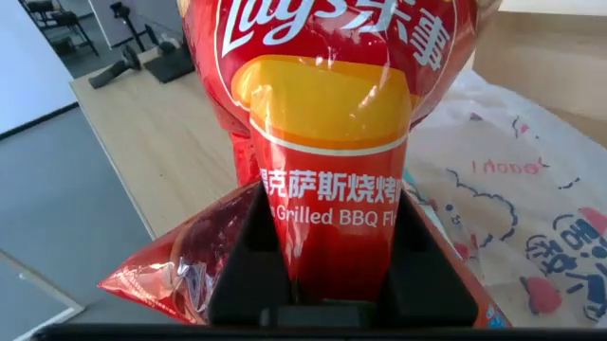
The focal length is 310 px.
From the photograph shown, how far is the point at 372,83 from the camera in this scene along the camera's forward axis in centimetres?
6.7

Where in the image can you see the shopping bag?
(517, 198)

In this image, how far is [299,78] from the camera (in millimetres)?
69

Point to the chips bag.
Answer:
(326,123)

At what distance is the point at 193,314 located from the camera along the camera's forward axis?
11.1 centimetres

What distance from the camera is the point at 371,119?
67 mm

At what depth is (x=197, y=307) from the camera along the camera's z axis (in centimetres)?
11.2

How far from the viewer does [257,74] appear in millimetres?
72

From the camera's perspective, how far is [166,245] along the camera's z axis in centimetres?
12.3

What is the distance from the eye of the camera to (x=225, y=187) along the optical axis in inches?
17.23
